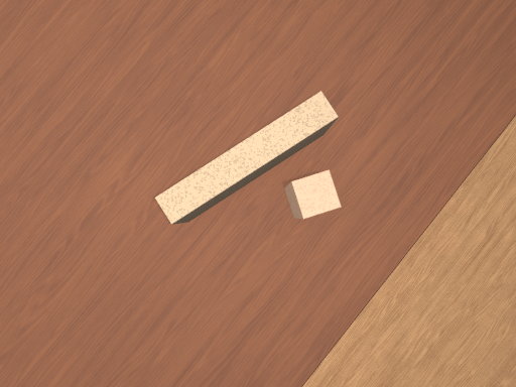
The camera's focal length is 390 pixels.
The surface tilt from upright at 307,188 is 90°.
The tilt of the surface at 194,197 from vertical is 90°.
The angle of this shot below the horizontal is 87°.
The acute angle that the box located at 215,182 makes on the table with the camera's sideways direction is 33°.
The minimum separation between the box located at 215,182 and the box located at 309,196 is 3.5 cm.
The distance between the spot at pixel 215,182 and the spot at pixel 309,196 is 11.5 cm.
